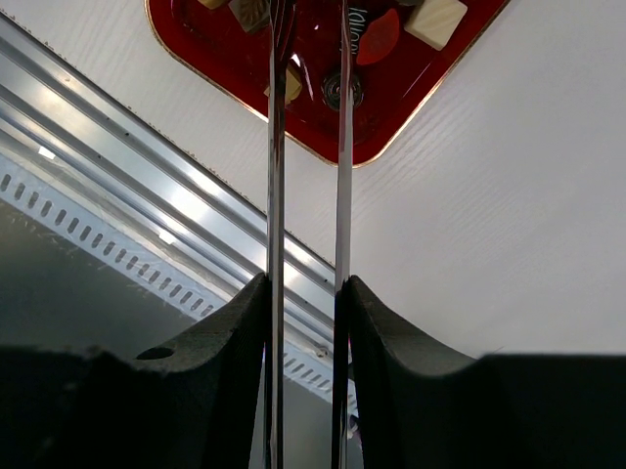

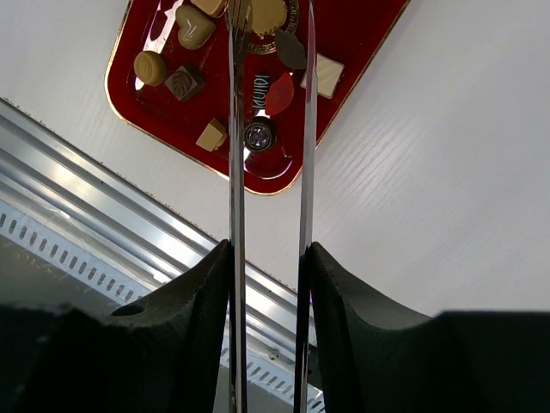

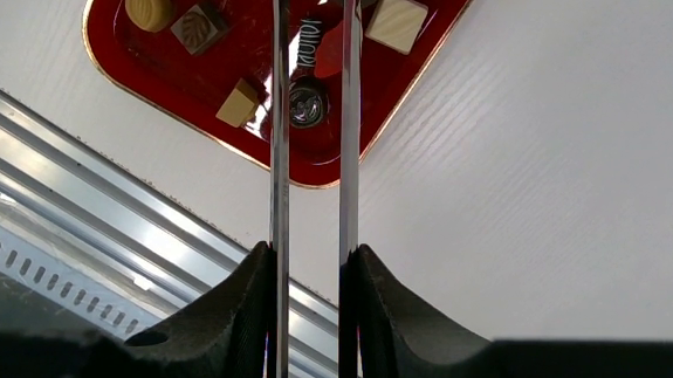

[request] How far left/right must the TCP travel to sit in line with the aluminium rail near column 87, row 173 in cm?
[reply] Left by 15.2 centimetres.
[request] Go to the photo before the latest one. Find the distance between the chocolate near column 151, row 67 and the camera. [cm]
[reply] Approximately 25.1 centimetres.
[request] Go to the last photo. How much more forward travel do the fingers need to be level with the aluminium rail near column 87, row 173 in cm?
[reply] Approximately 12.0 centimetres.
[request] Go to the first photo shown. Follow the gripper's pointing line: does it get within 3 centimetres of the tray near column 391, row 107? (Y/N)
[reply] N.
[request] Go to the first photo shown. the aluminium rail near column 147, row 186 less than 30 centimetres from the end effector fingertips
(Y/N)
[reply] Y.
